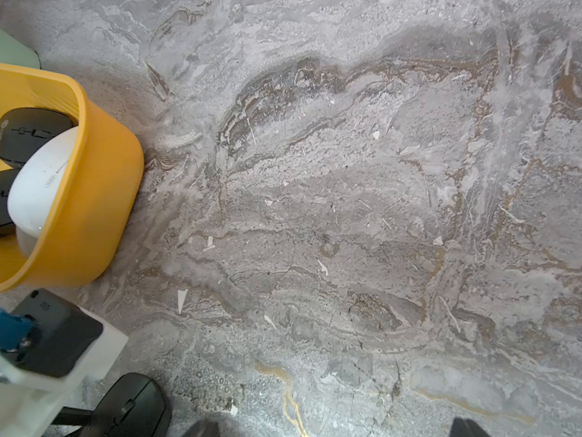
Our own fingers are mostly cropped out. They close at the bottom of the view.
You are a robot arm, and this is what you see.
Question: distance gripper fingertips→the matte black mouse located at x=125, y=433 in cm?
Answer: 20.6 cm.

